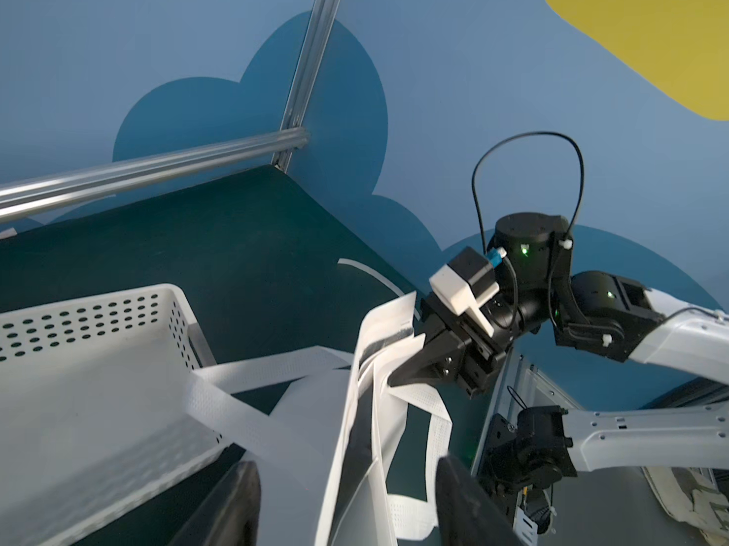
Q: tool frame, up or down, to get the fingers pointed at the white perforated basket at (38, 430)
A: down
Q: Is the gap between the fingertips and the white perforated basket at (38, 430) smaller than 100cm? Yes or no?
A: yes
